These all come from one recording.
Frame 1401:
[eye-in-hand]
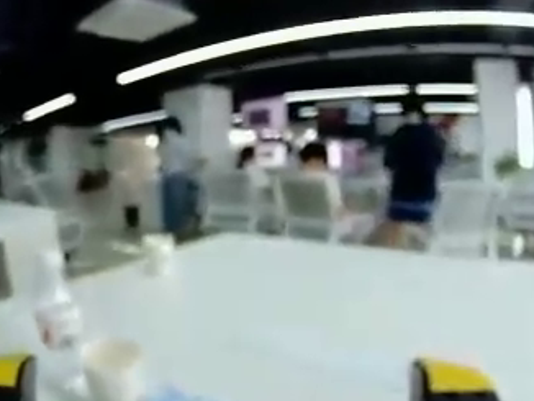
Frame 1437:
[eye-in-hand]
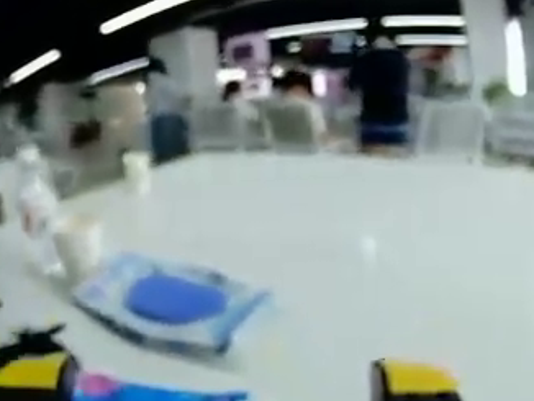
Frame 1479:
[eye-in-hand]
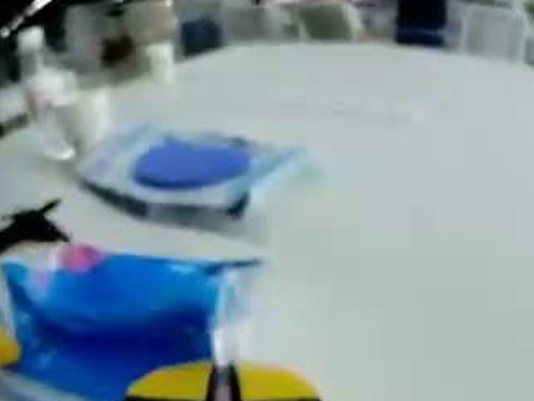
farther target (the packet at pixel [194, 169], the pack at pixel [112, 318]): The packet
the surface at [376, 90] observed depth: 47 cm
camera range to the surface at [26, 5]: 359 cm
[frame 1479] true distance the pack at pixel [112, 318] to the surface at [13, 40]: 552 cm
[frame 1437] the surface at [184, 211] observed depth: 63 cm
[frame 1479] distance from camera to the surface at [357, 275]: 18 cm
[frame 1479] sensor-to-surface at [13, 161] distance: 43 cm
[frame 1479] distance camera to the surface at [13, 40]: 364 cm
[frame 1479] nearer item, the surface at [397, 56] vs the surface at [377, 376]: The surface at [377, 376]
